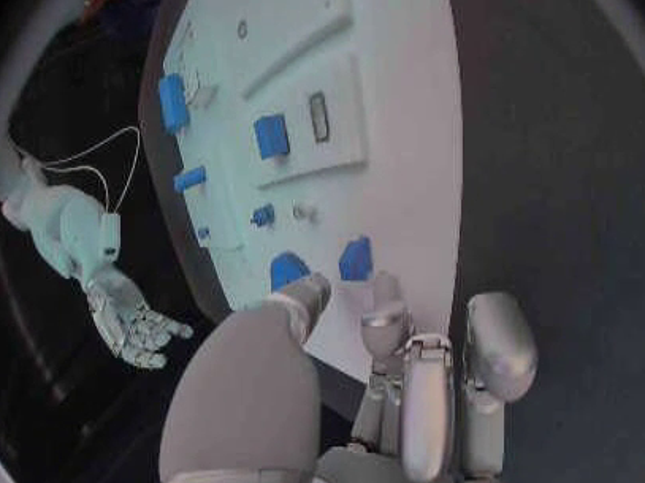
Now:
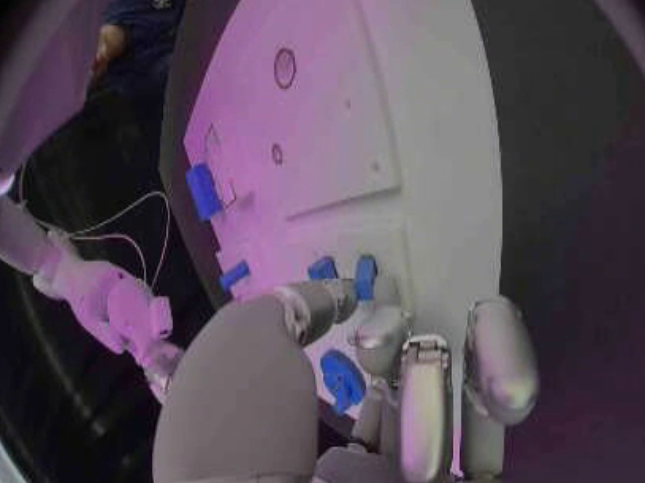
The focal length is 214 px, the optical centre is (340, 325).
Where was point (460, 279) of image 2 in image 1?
[415, 98]
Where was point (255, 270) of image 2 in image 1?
[212, 172]
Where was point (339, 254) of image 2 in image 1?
[289, 105]
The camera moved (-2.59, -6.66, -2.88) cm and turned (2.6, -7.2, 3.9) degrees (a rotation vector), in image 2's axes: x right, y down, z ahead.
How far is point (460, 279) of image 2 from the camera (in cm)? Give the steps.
In image 1: (415, 98)
Lens distortion: too large to triangulate
Estimated depth ~ 10.6 cm
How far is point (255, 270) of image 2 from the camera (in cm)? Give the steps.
In image 1: (212, 172)
Lens distortion: too large to triangulate
Estimated depth ~ 25.2 cm
